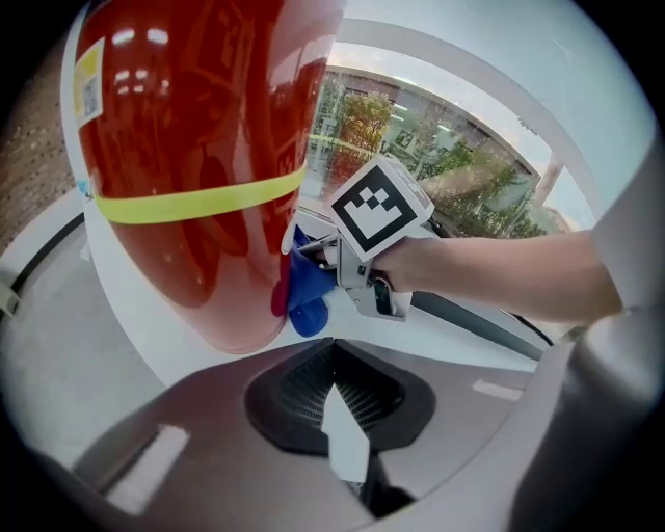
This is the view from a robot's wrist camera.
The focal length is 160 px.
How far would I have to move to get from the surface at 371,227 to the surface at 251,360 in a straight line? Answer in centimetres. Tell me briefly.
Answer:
Estimated: 11.9 cm.
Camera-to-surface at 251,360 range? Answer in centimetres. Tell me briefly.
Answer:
7.1 cm.
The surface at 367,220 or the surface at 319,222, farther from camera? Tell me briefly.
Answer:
The surface at 319,222, by depth.
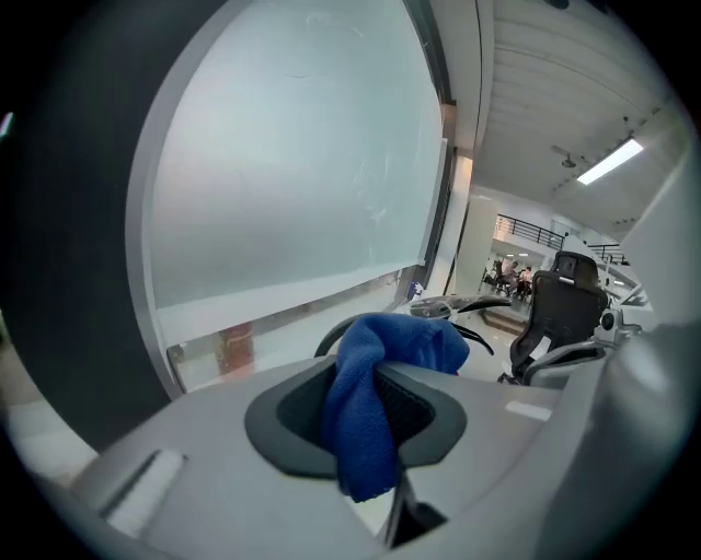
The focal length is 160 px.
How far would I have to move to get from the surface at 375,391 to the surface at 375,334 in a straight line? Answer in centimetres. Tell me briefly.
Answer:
Estimated: 3.5 cm.
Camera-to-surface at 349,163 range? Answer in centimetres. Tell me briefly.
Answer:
30.1 cm.
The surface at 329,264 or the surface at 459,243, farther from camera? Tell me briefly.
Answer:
The surface at 459,243, by depth.
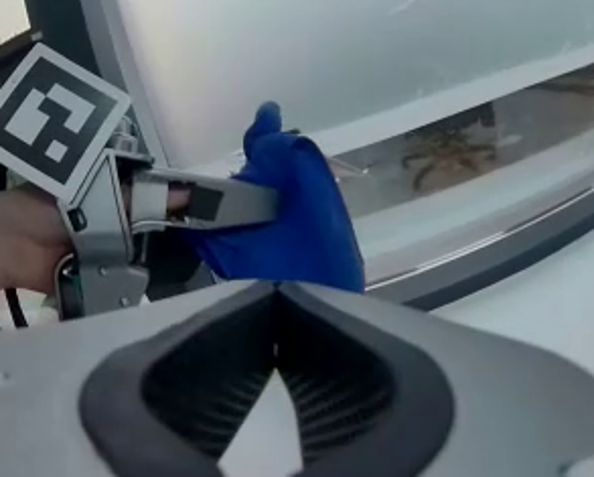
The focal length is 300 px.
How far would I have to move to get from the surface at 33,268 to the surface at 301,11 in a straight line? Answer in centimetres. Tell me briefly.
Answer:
Estimated: 47.6 cm.
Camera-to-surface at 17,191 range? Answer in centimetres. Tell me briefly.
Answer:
13.1 cm.
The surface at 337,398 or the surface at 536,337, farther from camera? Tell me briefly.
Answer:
The surface at 536,337, by depth.
